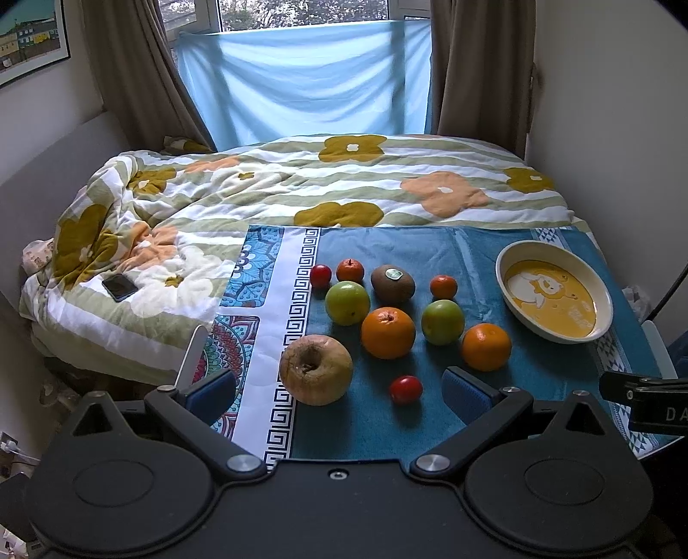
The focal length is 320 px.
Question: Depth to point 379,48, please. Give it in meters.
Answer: The camera is 1.243 meters from point 379,48.

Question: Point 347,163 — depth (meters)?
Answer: I'd say 1.156 meters.

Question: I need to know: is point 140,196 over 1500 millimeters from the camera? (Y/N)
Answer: N

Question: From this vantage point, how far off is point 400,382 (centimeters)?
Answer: About 32.1 centimeters from the camera.

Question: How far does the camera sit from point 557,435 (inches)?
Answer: The depth is 2.5 inches.

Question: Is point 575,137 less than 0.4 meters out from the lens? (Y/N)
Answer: N

